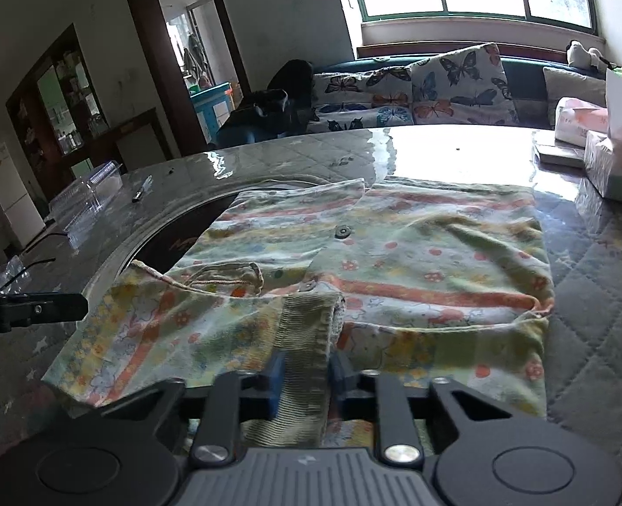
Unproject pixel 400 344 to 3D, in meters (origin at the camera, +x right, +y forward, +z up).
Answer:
(0.048, 0.165, -0.048)

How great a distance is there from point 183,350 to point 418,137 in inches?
17.42

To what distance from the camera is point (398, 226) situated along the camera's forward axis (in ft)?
0.89

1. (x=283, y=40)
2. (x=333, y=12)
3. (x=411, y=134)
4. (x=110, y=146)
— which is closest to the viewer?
(x=411, y=134)

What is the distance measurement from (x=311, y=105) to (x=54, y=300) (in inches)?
76.58

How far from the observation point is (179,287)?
0.23m

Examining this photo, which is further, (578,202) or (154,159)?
(154,159)

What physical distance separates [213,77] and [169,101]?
6.097 ft

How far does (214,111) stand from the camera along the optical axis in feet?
10.91

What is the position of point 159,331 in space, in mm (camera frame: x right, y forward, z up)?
(-107, 209, -54)

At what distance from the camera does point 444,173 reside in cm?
34.7

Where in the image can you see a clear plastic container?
(88,191)

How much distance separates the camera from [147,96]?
7.876ft

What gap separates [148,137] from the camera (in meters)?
2.61

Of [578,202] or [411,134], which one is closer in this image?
[578,202]

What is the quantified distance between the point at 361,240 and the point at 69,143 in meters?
5.24

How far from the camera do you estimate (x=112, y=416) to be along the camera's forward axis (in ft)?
0.20

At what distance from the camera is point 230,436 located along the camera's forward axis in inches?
2.30
